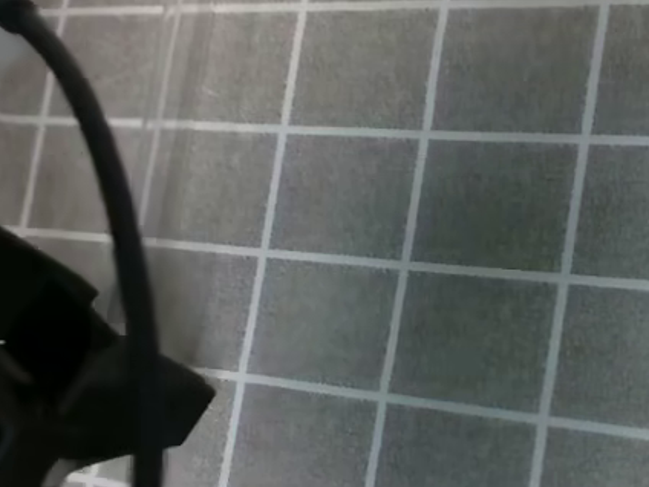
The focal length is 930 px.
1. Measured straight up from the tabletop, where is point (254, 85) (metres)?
0.000
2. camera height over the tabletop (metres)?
0.241
